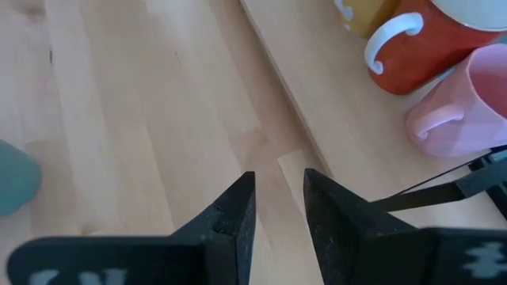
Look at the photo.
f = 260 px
Is it wrong to say that the green mug at pixel [20, 169] sits right of the pink mug at pixel [456, 121] from the camera's point of view?
Yes.

If a caption for this image read 'the green mug at pixel [20, 169] is on the right, the pink mug at pixel [456, 121] is on the left', would the caption contain an error?
Yes.

Reading the picture as a north-up map, is the pink mug at pixel [456, 121] further south than the green mug at pixel [20, 169]?
No.

